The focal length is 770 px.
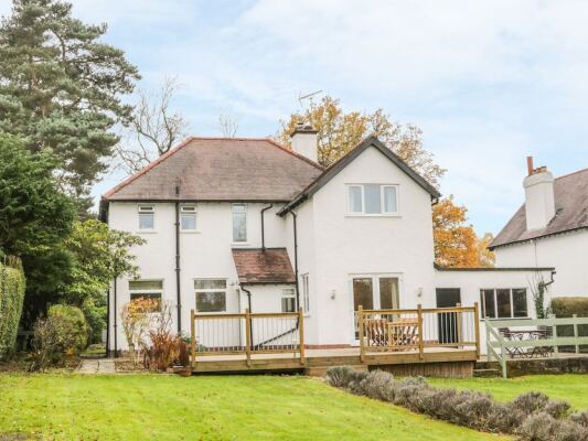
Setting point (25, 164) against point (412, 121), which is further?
point (412, 121)

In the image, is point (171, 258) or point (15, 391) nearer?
point (15, 391)

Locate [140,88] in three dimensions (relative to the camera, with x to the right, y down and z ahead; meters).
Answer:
(-9.10, -7.82, 45.37)

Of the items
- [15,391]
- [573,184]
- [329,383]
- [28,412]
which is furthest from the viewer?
[573,184]

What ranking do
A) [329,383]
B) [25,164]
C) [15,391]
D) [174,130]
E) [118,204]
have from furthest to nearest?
[174,130]
[118,204]
[25,164]
[329,383]
[15,391]

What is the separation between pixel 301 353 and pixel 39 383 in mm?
6436

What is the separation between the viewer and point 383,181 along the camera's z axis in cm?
2587

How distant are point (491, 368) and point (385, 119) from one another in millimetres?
27333

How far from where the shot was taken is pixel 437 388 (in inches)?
563

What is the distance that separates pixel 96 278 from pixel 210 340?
15.0ft

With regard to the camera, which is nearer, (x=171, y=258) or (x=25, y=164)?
(x=25, y=164)

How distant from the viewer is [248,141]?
107ft

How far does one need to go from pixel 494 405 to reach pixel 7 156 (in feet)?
53.6

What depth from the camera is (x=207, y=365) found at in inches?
749

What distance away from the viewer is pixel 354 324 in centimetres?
2480

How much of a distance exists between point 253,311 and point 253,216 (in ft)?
12.5

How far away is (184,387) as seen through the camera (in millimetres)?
16008

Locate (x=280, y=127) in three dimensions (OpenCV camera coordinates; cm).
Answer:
(-83, -583, 4781)

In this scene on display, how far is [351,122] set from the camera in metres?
45.8

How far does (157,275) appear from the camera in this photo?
27.7m

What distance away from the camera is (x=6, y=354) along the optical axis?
1943 cm

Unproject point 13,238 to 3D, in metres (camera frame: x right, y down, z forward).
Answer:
(-8.13, 0.53, 22.16)

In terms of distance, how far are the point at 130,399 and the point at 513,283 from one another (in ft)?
59.1
